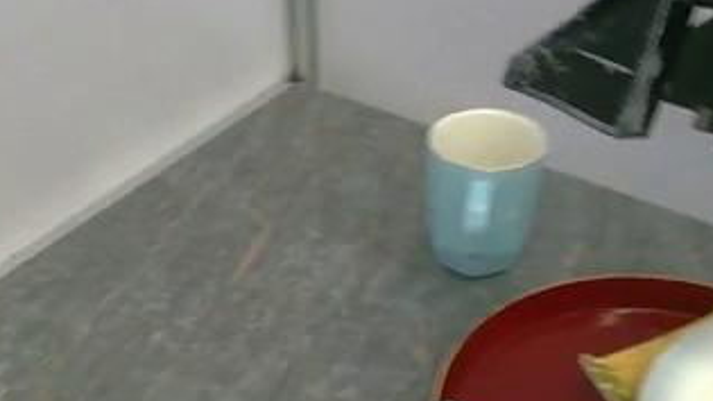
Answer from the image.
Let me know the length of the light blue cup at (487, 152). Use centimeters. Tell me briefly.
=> 12.5 centimetres end to end.
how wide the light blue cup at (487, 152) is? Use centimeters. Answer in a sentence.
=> That'd be about 7.8 centimetres.
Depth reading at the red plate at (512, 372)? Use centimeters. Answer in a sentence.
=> It's roughly 62.5 centimetres from the lens.
